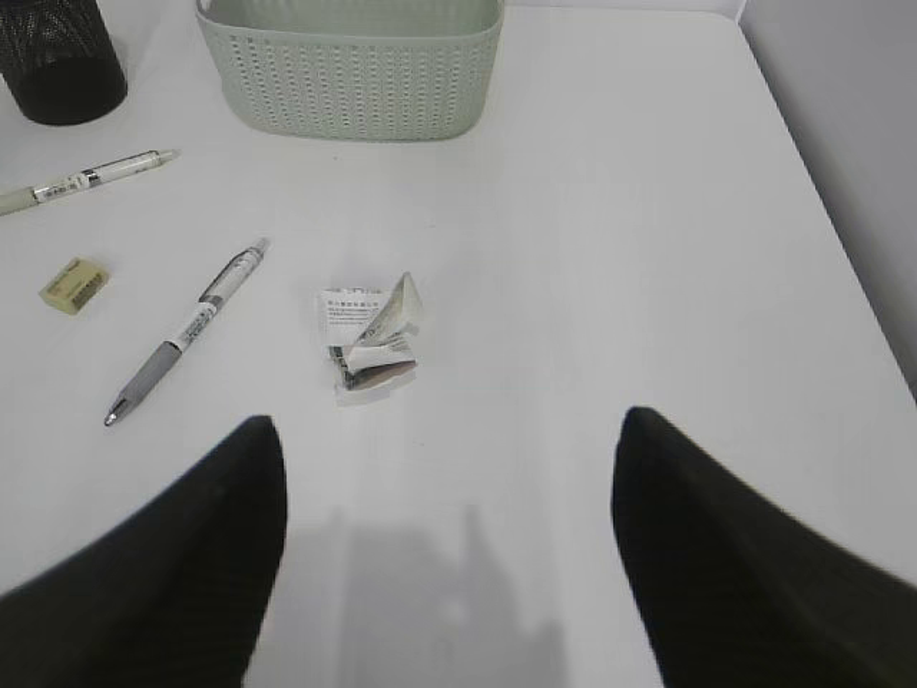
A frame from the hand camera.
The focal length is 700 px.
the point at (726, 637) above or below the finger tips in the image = below
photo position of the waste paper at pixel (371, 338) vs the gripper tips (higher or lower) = higher
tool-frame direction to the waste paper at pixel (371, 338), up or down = down
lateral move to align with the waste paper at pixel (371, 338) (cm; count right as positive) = -4.2
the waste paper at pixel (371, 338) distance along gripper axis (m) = 0.254
